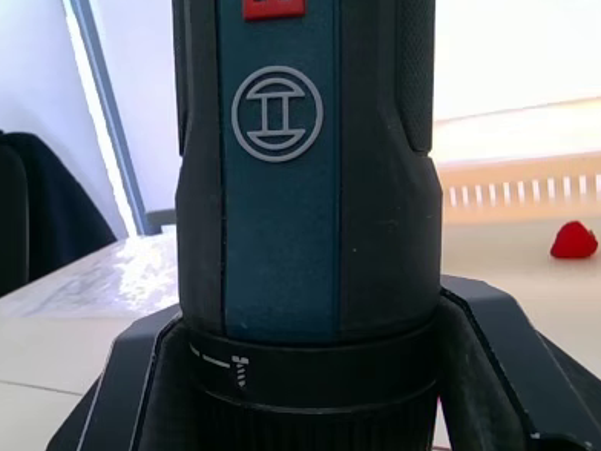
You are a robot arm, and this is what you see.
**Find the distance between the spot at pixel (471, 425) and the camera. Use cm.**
7.4 centimeters

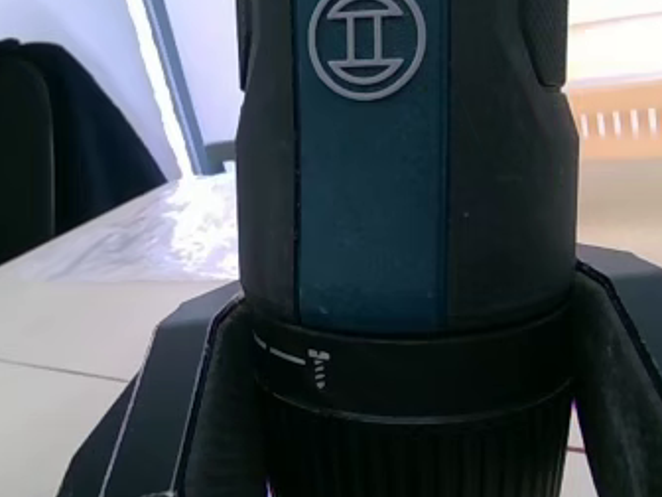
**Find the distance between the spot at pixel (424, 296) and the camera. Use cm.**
7.7 centimeters

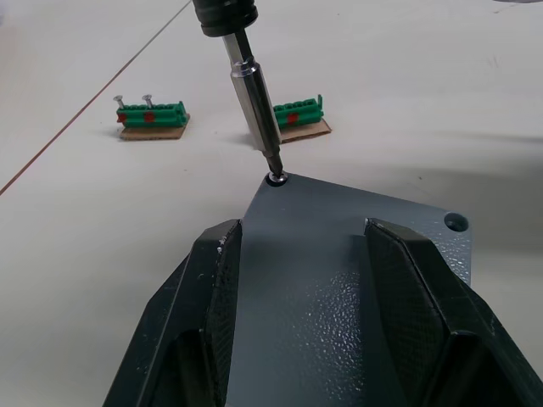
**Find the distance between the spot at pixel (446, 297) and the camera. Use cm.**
6.2 centimeters

